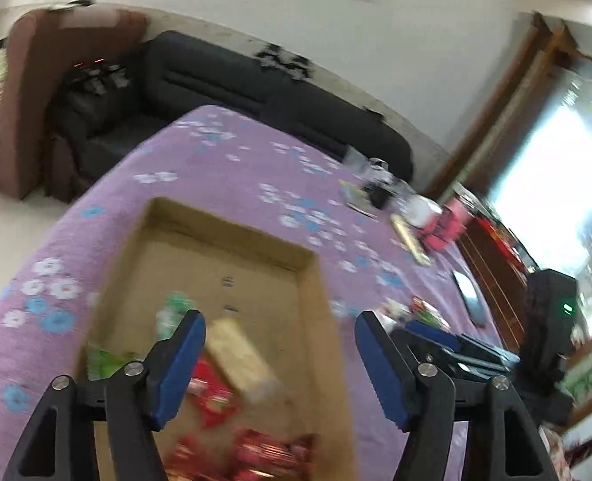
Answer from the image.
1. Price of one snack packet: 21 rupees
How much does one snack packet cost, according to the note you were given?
One snack packet costs 21 rupees.
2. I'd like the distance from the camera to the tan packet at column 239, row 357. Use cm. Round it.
21cm
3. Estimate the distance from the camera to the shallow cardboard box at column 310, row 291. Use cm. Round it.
32cm
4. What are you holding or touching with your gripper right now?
Nothing, as far as I can see.
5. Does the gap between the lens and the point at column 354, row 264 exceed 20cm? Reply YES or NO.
YES
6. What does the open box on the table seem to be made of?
It seems to be made of brown cardboard.
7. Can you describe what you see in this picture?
An open box with several packets in it sits on a purple floral tablecloth among other small items, with a black sofa behind the table and gripper fingers in the foreground.
